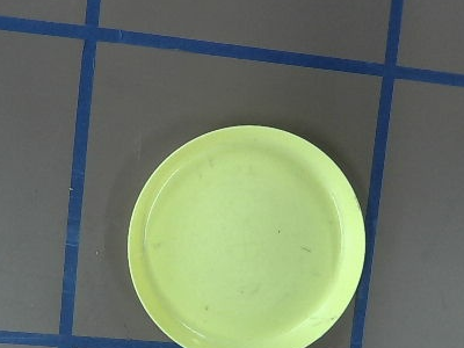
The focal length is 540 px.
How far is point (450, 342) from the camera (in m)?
0.457
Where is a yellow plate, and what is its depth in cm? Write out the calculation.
Position in the image: (248, 237)
Endpoints: (161, 330), (331, 160)
Size in pixels = sqrt((331 - 161)^2 + (330 - 160)^2) = 240 px
Real size: about 18.7 cm
Distance from the camera = focal length * real size / size in pixels = 540 * 18.7 / 240 = 42.1 cm
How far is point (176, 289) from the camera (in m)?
0.425
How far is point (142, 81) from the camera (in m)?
0.410
